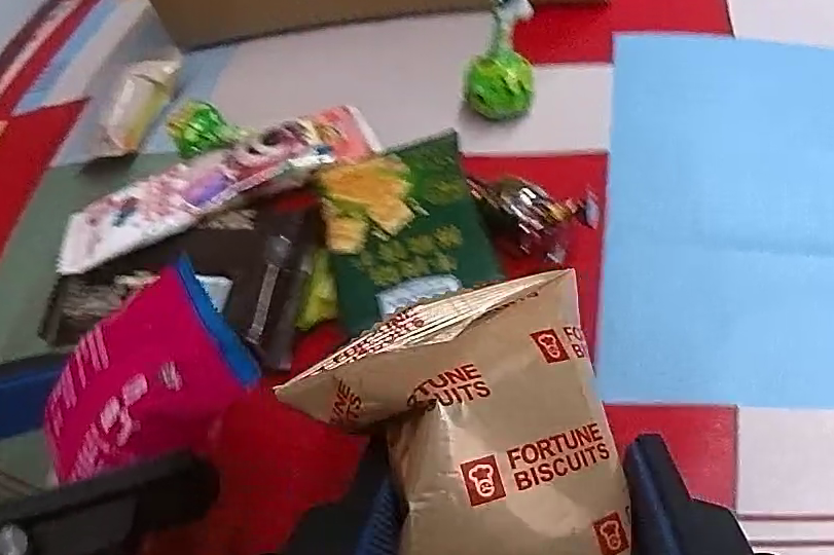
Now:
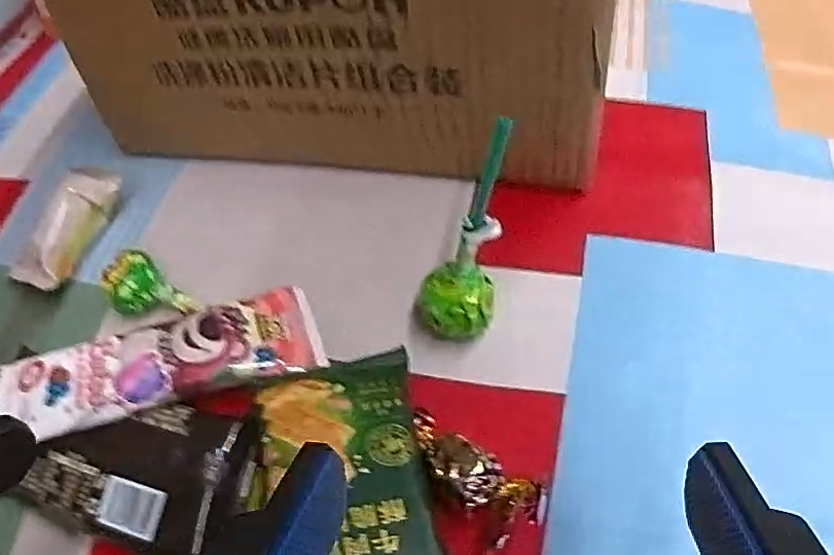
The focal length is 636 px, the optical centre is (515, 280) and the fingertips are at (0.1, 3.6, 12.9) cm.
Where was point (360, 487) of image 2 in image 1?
[417, 225]
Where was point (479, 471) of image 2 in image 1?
[531, 197]
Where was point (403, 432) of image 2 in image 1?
[456, 179]
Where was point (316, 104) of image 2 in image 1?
out of view
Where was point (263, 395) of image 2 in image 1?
[324, 177]
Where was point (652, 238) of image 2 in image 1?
[674, 30]
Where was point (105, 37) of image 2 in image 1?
out of view
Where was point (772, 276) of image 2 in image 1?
[793, 55]
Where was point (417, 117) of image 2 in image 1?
out of view
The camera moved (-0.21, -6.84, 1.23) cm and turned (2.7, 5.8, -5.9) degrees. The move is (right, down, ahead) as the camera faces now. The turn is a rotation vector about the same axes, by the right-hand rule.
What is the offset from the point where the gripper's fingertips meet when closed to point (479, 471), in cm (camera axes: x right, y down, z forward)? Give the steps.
Same point in image 1: (531, 197)
Lens distortion: small
With the camera's turn undone = (531, 197) rotated by (-2.7, -5.8, 5.9) degrees = (474, 226)
Shift in y = 226 - 471 = -245 px
Pixels from centre = 226 - 280 = -54 px
Depth = (focal length × move down - pixels from centre × move ahead) / shift = (636 × (-6.84) - (-54) × 1.23) / (-245) = (-4350.24 - (-66.42)) / (-245) = -4283.82 / (-245) = 17.5 cm
Right of the camera = (x - centre x) × depth / focal length = (479 - 515) × 17.5 / 636 = -1.0 cm
Down from the camera = (y - centre y) × depth / focal length = (471 - 280) × 17.5 / 636 = 5.3 cm
From the fingertips = (right, down, depth) - fingertips = (-1.0, 5.3, 17.5) - (0.1, 3.6, 12.9) = (-1.1, 1.7, 4.6) cm
Would closing now pinch that exact spot? no
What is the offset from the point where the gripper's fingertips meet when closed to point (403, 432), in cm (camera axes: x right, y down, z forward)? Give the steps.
Same point in image 1: (456, 179)
Lens distortion: small
With the camera's turn undone = (456, 179) rotated by (-2.7, -5.8, 5.9) degrees = (400, 199)
Shift in y = 199 - 432 = -233 px
Pixels from centre = 199 - 280 = -81 px
Depth = (focal length × move down - pixels from centre × move ahead) / shift = (636 × (-6.84) - (-81) × 1.23) / (-233) = (-4350.24 - (-99.63)) / (-233) = -4250.61 / (-233) = 18.2 cm
Right of the camera ≈ -3.3 cm
Down from the camera ≈ 4.5 cm
From the fingertips = (right, down, depth) - fingertips = (-3.3, 4.5, 18.2) - (0.1, 3.6, 12.9) = (-3.4, 0.9, 5.3) cm
Would closing now pinch that exact spot? no
